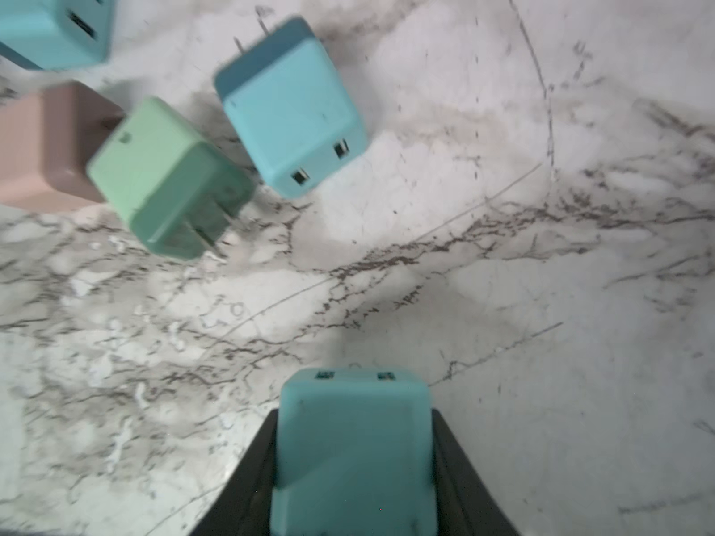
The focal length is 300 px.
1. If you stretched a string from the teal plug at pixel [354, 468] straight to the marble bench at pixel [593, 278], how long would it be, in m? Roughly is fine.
0.10 m
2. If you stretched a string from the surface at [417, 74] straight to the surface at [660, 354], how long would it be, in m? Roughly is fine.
0.13 m
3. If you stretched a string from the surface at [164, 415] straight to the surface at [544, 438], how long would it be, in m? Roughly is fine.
0.15 m
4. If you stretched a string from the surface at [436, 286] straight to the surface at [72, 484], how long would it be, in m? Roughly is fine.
0.17 m
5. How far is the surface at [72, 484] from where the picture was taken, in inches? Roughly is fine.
5 in
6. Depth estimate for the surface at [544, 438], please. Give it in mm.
103 mm
